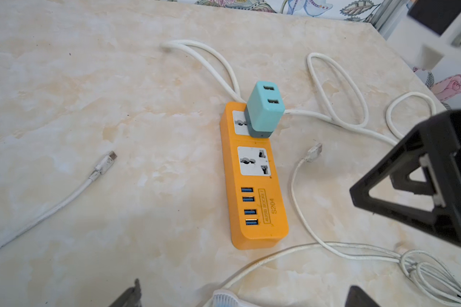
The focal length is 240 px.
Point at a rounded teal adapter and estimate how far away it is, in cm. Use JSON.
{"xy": [264, 111], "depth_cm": 24.4}
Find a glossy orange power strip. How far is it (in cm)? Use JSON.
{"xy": [256, 193], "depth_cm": 23.8}
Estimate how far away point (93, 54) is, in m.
0.310
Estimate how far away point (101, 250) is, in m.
0.204
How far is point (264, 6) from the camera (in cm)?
53.6
